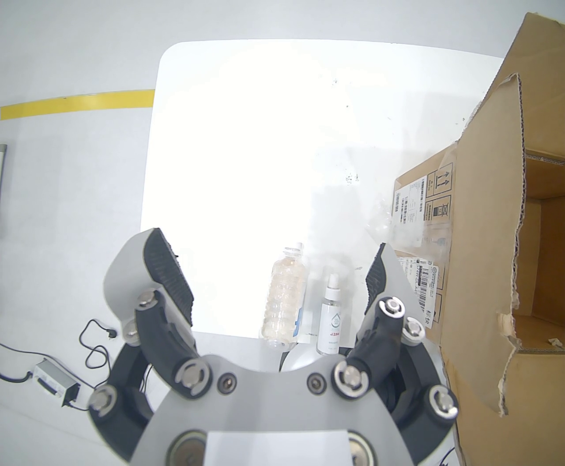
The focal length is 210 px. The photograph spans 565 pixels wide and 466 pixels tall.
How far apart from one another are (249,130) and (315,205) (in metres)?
0.195

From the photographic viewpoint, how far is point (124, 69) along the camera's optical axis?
3.559ft

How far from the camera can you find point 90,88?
3.589 ft

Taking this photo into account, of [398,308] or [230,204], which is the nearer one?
[398,308]

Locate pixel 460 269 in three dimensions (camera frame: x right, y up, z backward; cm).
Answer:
(18.2, -3.4, -19.8)

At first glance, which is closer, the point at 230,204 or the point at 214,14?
the point at 230,204

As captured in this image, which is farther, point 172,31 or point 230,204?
point 172,31

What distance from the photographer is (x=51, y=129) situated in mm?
1108

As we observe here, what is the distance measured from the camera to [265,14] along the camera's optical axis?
104.2cm

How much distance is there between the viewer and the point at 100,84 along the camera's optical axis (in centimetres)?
109.1

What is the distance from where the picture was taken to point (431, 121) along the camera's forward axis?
38.1cm

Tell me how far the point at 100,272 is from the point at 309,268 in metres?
1.191

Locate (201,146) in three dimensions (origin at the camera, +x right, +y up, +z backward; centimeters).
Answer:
(-14.7, 17.5, -41.4)

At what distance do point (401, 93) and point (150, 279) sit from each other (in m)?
0.508

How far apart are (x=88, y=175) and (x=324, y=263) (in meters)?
1.346

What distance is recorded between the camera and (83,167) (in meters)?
1.085

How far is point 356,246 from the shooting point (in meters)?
0.391

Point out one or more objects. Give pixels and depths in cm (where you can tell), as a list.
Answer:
- power brick (52,382)
- small white spray bottle (331,320): 35.3 cm
- clear plastic bottle (285,299)
- open cardboard box (485,246)
